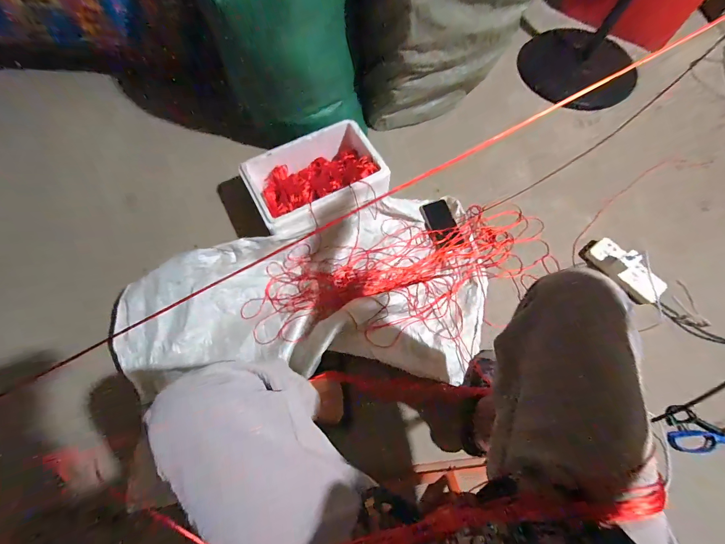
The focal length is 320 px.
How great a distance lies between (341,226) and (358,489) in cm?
62.5

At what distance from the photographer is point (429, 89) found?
89.7cm

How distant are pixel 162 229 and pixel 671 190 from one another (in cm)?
164.1

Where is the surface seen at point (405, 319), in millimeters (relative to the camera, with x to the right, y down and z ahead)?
(110, 122, 807)

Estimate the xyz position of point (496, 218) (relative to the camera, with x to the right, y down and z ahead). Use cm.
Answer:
(39.2, -15.6, 92.2)

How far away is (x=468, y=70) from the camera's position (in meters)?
0.87

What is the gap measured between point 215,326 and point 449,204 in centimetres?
71.9

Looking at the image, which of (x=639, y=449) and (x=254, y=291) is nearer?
(x=639, y=449)

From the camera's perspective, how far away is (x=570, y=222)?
1045mm

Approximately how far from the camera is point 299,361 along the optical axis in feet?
2.40

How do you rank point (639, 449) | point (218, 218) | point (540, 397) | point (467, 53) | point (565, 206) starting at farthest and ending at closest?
point (218, 218) → point (565, 206) → point (467, 53) → point (540, 397) → point (639, 449)

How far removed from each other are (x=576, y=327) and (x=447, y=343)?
41.8 centimetres

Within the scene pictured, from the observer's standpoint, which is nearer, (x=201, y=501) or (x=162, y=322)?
(x=201, y=501)

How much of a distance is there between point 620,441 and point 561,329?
0.13 m

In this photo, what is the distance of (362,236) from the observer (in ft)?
2.89

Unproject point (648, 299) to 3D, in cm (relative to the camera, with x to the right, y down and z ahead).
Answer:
(73.8, 7.1, 81.5)

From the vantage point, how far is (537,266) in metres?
0.86

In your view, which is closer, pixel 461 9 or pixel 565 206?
pixel 461 9

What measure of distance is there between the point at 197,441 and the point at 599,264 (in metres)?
0.99

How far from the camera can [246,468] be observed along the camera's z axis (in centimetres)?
32.6

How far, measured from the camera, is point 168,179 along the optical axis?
3.724ft

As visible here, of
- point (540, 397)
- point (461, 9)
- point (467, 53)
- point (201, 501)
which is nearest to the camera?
point (201, 501)

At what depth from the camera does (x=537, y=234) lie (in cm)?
90.3
